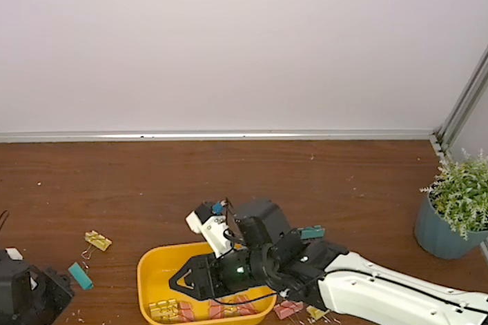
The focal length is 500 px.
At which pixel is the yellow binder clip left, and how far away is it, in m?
(94, 241), 1.026 m
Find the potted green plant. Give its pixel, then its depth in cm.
(471, 195), 90.2 cm
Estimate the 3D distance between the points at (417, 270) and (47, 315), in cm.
71.5
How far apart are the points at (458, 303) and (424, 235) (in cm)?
53.5
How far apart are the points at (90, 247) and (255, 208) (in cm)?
47.0
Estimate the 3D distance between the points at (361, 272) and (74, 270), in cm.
53.2
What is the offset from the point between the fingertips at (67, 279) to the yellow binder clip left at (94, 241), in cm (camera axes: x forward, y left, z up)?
13.2, -2.7, 5.2
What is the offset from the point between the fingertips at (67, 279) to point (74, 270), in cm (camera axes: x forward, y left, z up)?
2.3, -0.7, 1.2
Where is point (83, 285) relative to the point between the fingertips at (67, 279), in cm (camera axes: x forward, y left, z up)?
1.2, -2.6, -1.4
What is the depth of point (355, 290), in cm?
57.1
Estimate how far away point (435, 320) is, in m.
0.49
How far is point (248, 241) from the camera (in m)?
0.69
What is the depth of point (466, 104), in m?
1.16
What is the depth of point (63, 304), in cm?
79.1
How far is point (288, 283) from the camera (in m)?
0.63
